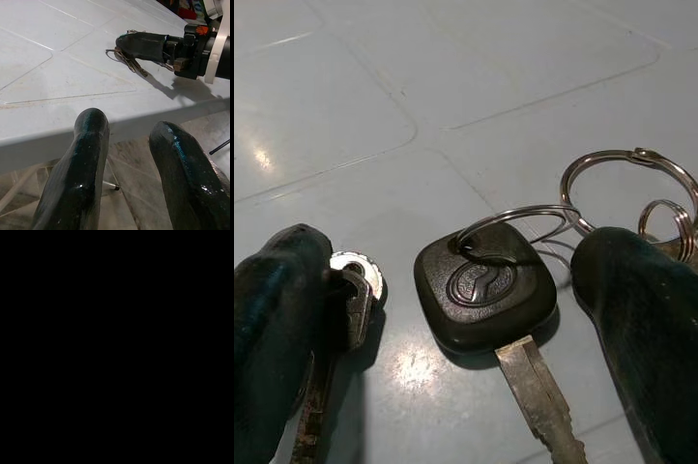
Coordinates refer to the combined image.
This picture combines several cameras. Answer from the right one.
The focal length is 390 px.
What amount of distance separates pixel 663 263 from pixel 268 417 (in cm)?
7.5

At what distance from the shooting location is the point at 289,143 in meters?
0.144

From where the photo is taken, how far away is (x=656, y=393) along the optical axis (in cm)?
7.3

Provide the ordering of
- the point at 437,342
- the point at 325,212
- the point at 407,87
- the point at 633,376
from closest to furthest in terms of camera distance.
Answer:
1. the point at 633,376
2. the point at 437,342
3. the point at 325,212
4. the point at 407,87

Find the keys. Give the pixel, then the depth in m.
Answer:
[488,291], 0.095 m

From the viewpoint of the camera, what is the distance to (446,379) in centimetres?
9.5

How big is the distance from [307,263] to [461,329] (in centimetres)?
3.7

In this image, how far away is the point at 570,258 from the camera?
0.112 metres

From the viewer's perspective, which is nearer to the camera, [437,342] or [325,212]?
[437,342]

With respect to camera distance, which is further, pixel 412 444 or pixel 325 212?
pixel 325 212

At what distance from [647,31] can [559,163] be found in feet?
0.306

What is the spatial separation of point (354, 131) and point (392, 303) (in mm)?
74

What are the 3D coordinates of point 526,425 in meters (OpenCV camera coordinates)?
(0.013, 0.043, 0.089)

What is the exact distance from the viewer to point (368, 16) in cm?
19.9

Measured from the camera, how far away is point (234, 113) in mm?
157

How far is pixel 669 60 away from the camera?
0.163 m

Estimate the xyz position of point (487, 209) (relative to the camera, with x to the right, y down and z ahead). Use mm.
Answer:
(6, -7, 121)

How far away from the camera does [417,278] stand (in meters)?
0.100
